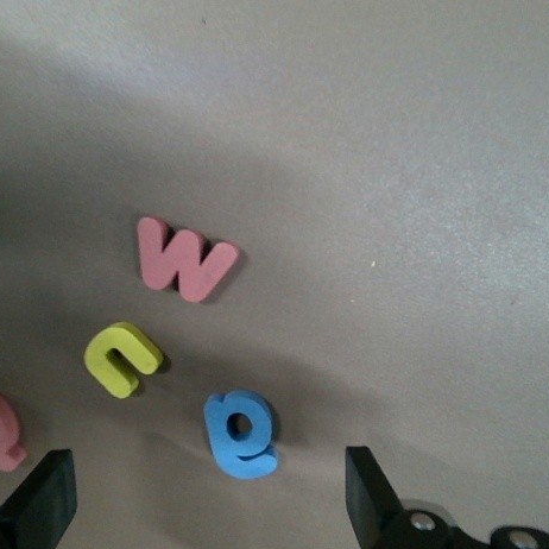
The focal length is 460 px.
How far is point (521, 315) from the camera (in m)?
0.16
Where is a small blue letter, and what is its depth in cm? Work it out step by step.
Pixel: (241, 436)
Opposite edges: (233, 391), (251, 477)
Size in pixels = sqrt((251 - 233)**2 + (477 - 391)**2) = 88 px
True size ~ 3.4 cm
Distance from the camera = focal length * true size / size in pixels = 460 * 3.4 / 88 = 17.8 cm
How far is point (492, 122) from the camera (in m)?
0.15
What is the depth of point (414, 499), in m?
0.18
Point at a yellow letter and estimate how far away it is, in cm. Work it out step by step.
Pixel: (122, 358)
Opposite edges: (98, 380), (144, 334)
Size in pixels = sqrt((144 - 98)**2 + (380 - 334)**2) = 65 px
True size ~ 2.5 cm
Distance from the camera = focal length * true size / size in pixels = 460 * 2.5 / 65 = 17.7 cm
